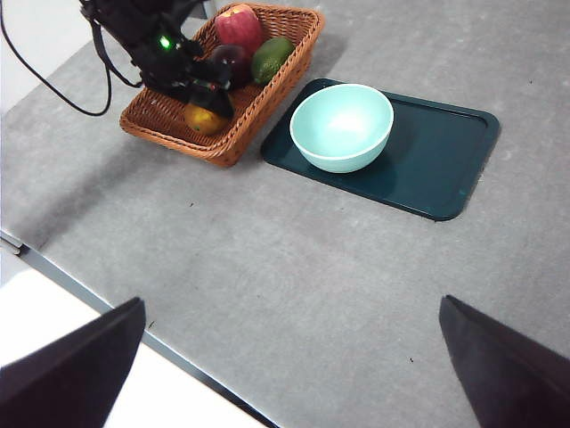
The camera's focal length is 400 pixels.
1. How far does the spot at pixel column 290, row 138 sit from the spot at pixel column 137, row 413, in centimetres?
36.5 centimeters.
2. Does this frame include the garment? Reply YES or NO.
NO.
3. Where in the image do you see the red apple, and how far from the camera (in centimetres)? Answer 'N/A' if you can't see it.
column 238, row 25, 59.0 centimeters
